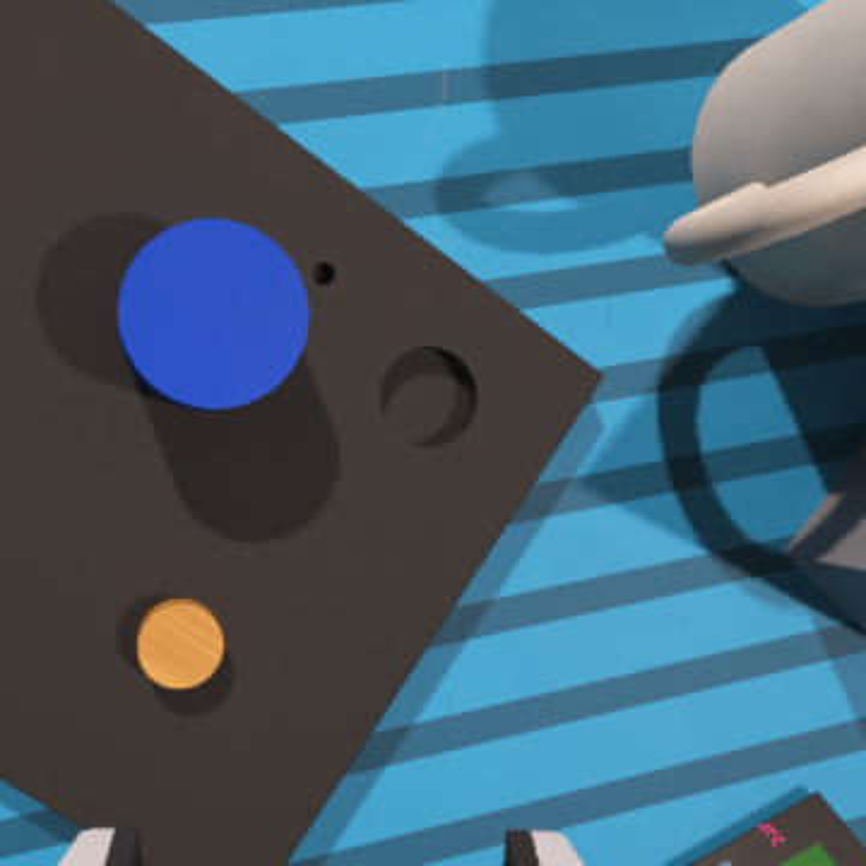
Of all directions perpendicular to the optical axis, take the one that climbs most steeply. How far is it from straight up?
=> ~74°
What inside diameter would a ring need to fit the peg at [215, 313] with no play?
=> ~4 cm
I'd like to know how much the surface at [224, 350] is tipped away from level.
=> ~0°
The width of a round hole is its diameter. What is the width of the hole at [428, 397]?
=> ~2 cm
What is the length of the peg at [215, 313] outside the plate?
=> ~3 cm
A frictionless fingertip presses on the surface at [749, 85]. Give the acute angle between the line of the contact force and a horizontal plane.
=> ~0°
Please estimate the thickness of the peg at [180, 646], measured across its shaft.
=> ~2 cm
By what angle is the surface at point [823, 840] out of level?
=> ~47°
